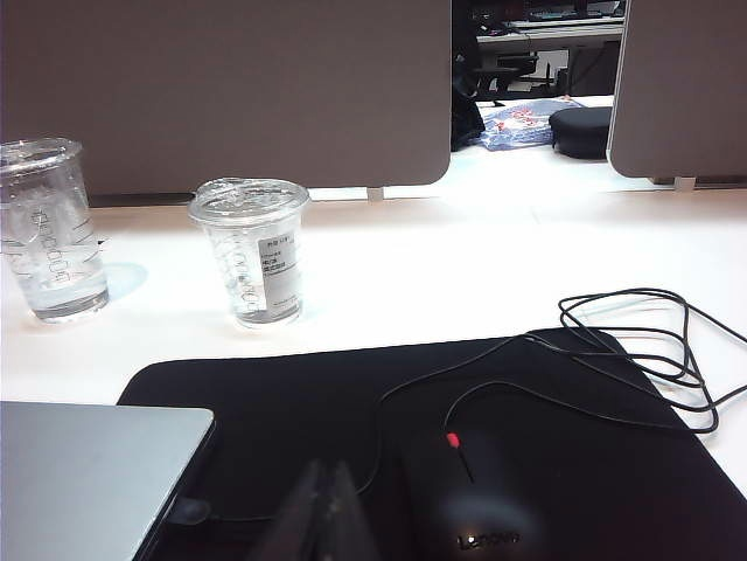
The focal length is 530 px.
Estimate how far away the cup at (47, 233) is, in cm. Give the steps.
True size ≈ 15.5 cm
Edges: (30, 141), (64, 320)
Size in pixels = √((64 − 30)² + (320 − 141)²) = 182 px
Depth = focal length × true size ÷ size in pixels = 530 × 15.5 ÷ 182 = 45.1 cm
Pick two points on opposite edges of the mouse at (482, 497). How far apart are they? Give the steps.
True size ≈ 5.8 cm
Edges: (411, 510), (525, 490)
Size in pixels = √((525 − 411)² + (510 − 490)²) = 116 px
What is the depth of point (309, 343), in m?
0.42
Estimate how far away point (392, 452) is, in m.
0.31
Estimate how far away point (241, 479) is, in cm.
29.6
